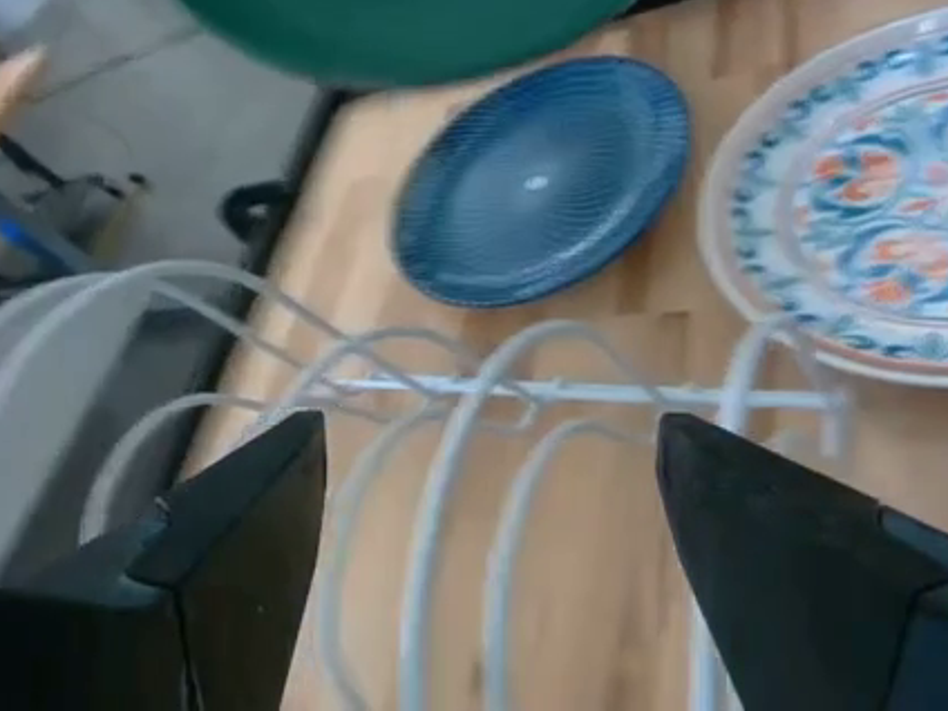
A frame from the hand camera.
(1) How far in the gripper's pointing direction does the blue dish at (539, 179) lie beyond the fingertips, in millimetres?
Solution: 416 mm
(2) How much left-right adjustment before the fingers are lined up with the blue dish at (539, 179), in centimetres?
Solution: right by 6.6 cm
